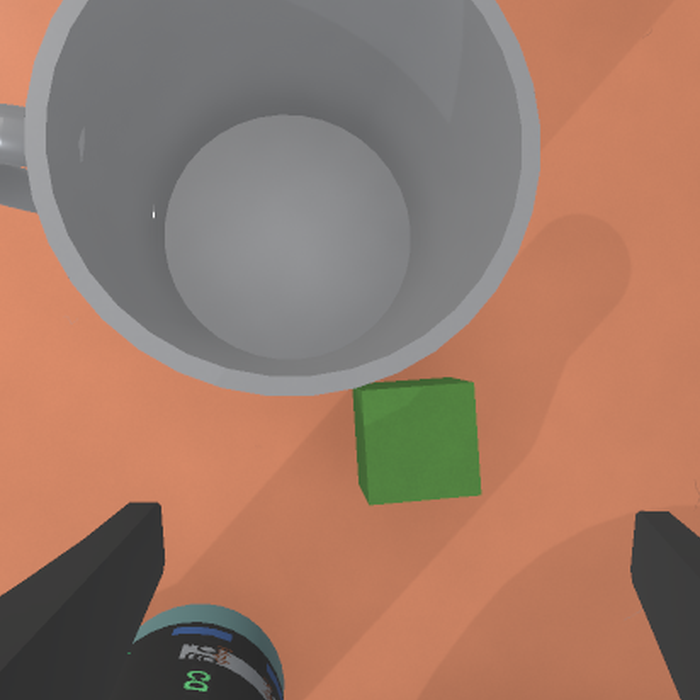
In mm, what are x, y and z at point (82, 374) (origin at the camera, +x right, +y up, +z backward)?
(-77, -7, -224)

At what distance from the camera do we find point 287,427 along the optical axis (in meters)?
0.23

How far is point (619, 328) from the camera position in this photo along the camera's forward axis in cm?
23.7

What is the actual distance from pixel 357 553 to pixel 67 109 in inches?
6.09

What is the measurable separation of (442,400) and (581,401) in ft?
0.19

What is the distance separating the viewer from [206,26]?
151 millimetres

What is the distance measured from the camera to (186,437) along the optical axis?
0.743 feet

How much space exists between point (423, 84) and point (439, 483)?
10.1 centimetres

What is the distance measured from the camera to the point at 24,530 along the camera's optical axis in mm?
223

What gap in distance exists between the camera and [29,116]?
11.3 centimetres

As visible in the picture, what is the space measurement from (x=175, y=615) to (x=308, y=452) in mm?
58

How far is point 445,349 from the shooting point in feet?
0.76

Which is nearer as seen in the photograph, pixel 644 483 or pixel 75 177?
pixel 75 177

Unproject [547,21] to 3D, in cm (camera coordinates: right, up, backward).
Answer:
(6.1, 10.2, -23.4)

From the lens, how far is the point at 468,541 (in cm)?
23.4
